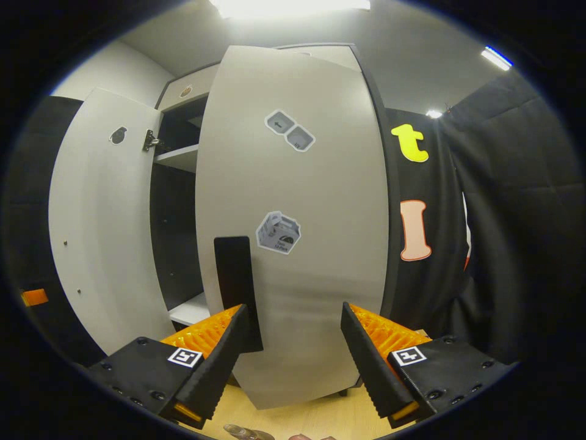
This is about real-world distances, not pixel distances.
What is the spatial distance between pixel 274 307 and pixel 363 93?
42.6 cm

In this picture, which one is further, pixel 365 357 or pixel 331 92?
pixel 331 92

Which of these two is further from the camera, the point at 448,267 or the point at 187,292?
the point at 448,267

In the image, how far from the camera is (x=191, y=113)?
398mm

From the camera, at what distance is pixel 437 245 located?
73.1 cm

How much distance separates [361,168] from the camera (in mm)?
259

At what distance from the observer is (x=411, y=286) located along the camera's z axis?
730 mm

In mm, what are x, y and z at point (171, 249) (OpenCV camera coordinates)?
(-320, 85, 439)

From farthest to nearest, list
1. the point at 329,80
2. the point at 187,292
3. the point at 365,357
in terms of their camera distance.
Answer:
1. the point at 187,292
2. the point at 329,80
3. the point at 365,357

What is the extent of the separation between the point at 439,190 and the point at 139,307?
1.23 meters

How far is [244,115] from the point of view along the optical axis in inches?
10.20

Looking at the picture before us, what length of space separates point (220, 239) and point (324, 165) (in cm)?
17.9

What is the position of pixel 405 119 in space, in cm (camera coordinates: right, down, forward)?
(65.0, -66.7, 85.3)

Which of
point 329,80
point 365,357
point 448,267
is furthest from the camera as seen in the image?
point 448,267

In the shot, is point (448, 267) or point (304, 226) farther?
point (448, 267)

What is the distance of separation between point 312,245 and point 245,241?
9.2 cm

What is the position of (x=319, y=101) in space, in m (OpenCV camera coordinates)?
(0.042, -0.215, 0.256)

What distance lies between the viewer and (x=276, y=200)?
10.35 inches

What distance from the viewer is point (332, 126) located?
25.7 cm

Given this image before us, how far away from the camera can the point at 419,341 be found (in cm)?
7.1

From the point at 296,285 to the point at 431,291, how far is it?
854 mm

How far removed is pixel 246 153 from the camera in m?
0.26

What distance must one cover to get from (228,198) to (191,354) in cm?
23.3
